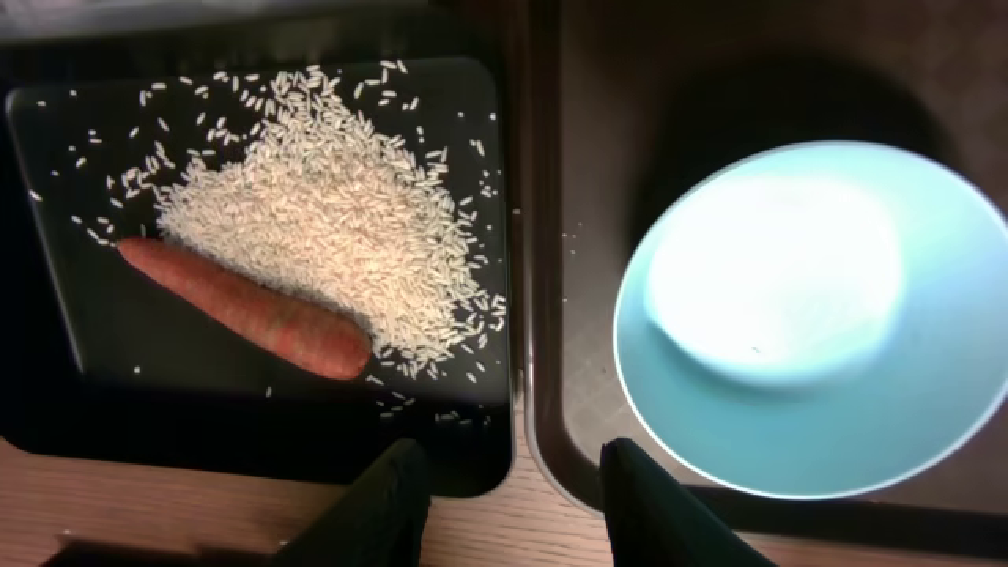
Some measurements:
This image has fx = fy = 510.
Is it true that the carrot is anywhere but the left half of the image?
no
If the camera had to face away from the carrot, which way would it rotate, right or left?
right
